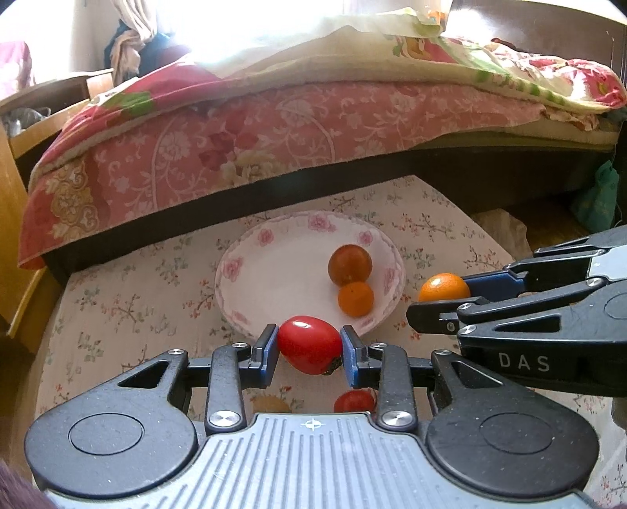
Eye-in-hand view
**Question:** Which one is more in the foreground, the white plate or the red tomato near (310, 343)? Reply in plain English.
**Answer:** The red tomato, it seems.

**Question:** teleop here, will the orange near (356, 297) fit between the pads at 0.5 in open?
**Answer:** nope

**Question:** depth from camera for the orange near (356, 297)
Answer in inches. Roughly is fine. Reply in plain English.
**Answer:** I'd say 10 in.

